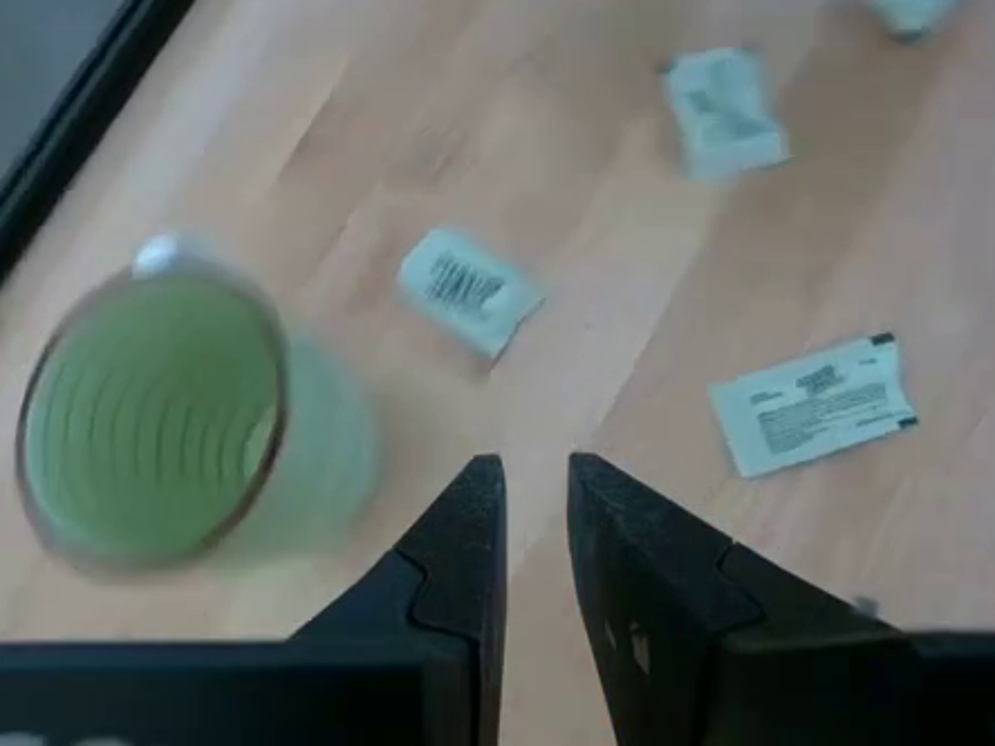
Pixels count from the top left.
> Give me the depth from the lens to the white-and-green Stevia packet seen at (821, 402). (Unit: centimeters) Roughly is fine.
24
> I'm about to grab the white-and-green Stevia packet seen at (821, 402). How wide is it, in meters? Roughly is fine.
0.03
